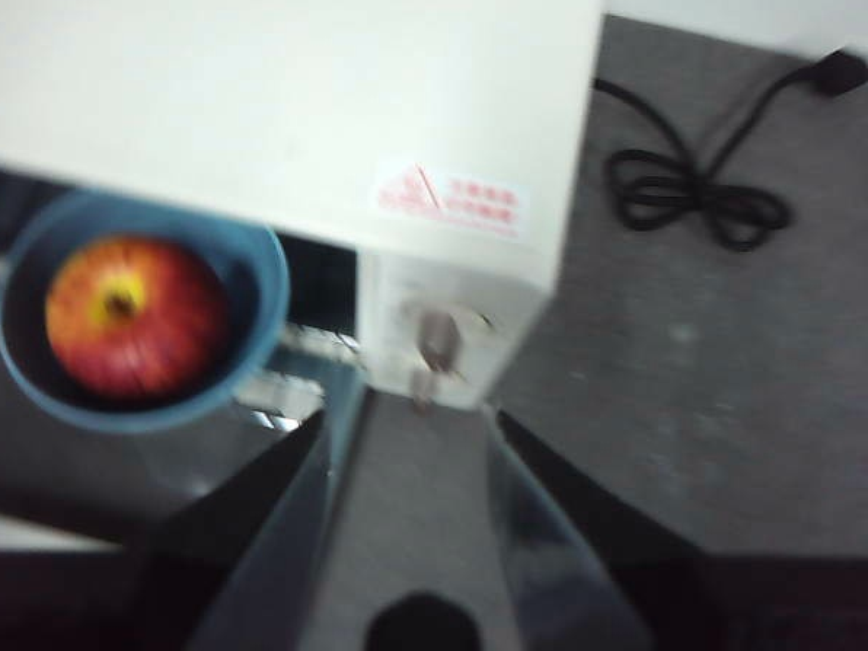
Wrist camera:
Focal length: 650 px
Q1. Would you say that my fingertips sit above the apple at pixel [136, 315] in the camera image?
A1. No

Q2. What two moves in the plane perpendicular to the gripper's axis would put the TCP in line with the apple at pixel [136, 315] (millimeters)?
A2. Left: 113 millimetres, down: 31 millimetres

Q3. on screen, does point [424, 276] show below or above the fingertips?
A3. Above

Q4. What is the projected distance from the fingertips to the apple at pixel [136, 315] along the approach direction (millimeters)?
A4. 134 millimetres

